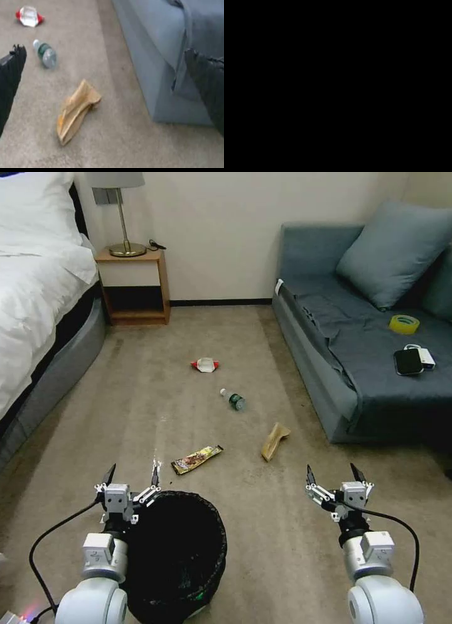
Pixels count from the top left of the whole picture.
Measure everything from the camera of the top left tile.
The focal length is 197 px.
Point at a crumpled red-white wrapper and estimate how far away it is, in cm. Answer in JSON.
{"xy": [29, 16], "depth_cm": 110.6}
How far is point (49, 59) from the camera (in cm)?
81.5
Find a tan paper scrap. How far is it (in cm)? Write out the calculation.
Pixel: (75, 110)
Endpoints: (56, 135), (93, 87)
Span in the image = √((93 - 56)² + (135 - 87)²) = 61 px
Real span ≈ 18.0 cm
Depth = focal length × real span / span in the image = 197 × 18.0 / 61 = 58.1 cm
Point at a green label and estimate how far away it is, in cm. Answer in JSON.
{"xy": [45, 54], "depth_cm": 80.2}
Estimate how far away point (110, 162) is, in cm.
55.0
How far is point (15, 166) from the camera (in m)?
0.52
